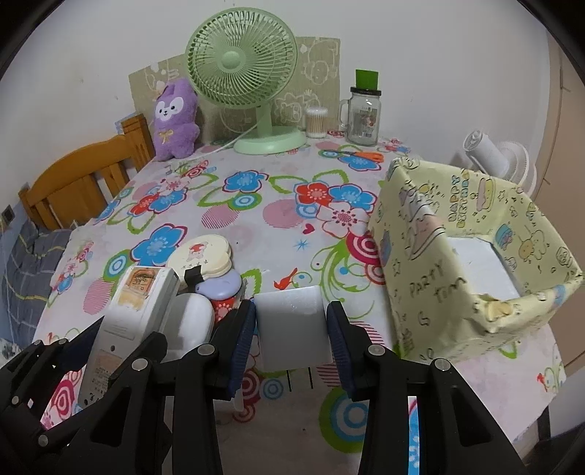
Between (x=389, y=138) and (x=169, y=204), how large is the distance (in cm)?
55.6

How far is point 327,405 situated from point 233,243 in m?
0.191

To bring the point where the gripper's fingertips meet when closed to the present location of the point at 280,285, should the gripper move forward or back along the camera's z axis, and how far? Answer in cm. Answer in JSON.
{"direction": "forward", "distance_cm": 7.7}

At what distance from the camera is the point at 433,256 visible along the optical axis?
0.351ft

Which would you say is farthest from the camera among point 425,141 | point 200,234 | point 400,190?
point 425,141

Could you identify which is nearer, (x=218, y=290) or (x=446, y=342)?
(x=446, y=342)

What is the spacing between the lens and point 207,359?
7.0 centimetres

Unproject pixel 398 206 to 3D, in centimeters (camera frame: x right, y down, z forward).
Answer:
(8.3, -3.4, 15.7)

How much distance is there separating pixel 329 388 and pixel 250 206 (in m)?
0.241

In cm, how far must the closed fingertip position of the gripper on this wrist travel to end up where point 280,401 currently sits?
7.0

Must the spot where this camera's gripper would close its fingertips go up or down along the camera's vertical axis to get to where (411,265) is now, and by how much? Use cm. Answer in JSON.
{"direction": "up", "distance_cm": 2.7}

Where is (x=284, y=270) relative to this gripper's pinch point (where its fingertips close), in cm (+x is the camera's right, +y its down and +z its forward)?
(-0.7, -1.7, 9.0)

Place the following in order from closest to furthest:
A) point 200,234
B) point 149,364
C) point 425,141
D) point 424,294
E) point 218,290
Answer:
point 149,364 < point 424,294 < point 218,290 < point 200,234 < point 425,141

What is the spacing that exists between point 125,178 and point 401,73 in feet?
2.997

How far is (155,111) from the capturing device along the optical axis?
16.62 inches

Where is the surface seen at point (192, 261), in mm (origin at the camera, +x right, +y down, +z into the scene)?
(-98, 11, 210)

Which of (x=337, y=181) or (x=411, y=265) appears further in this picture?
(x=337, y=181)

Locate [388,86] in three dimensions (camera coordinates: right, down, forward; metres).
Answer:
(0.273, -0.461, 0.464)

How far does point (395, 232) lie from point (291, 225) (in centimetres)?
13.1

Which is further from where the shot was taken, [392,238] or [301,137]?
[301,137]

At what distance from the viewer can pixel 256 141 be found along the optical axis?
0.448m

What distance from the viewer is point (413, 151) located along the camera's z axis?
459 millimetres

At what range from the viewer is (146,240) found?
26.5 centimetres

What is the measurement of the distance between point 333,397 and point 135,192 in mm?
487

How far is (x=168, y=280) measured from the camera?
13.9cm

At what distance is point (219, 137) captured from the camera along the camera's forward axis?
0.559m

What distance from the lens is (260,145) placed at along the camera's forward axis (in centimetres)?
43.7
